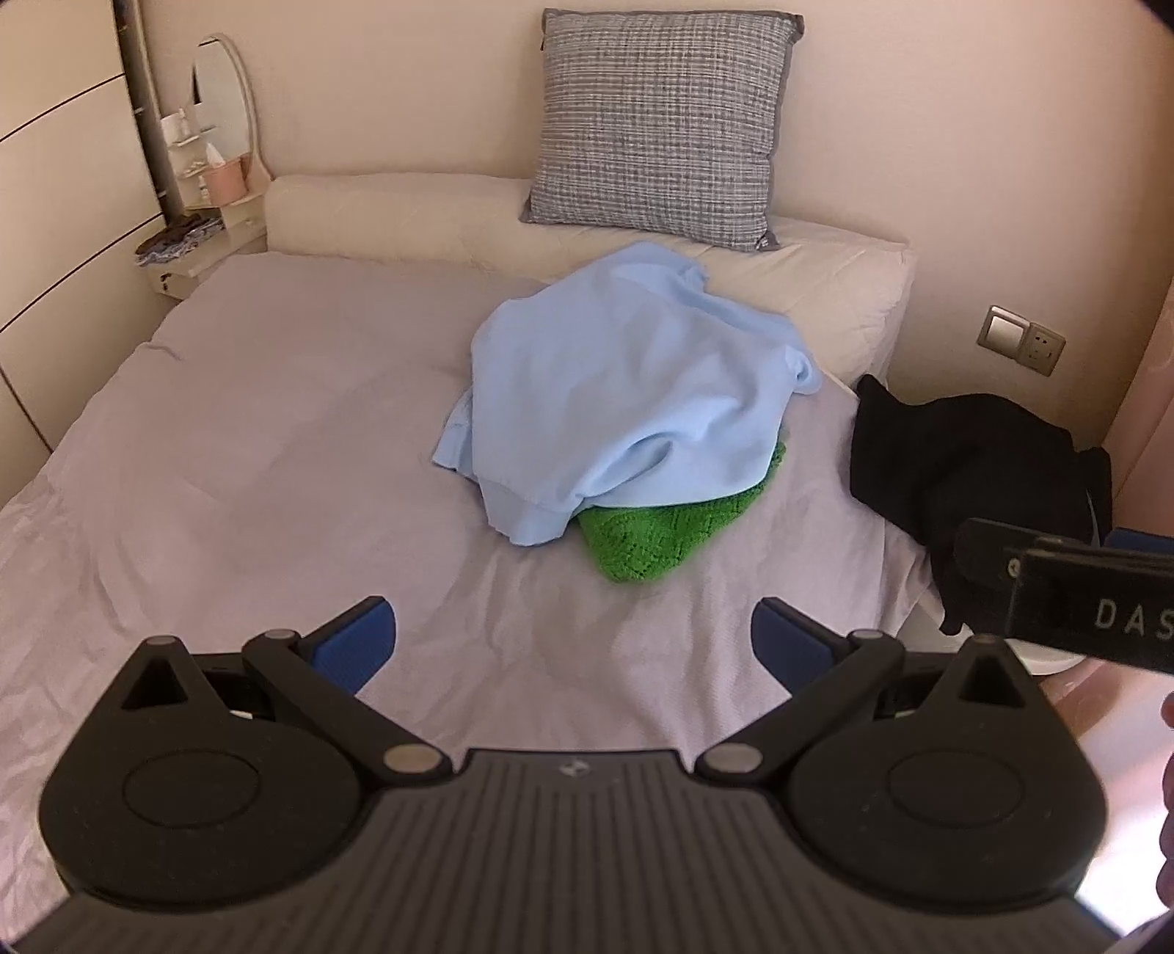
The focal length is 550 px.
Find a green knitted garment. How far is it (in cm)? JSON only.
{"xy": [652, 535], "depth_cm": 53.4}
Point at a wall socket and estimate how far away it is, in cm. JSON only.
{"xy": [1020, 340], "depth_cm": 71.8}
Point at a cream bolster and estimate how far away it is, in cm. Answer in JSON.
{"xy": [412, 213], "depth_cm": 98.6}
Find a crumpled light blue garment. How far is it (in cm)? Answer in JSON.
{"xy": [630, 382], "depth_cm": 63.1}
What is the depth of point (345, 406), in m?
0.733
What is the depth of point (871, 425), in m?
0.688
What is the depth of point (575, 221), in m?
0.844
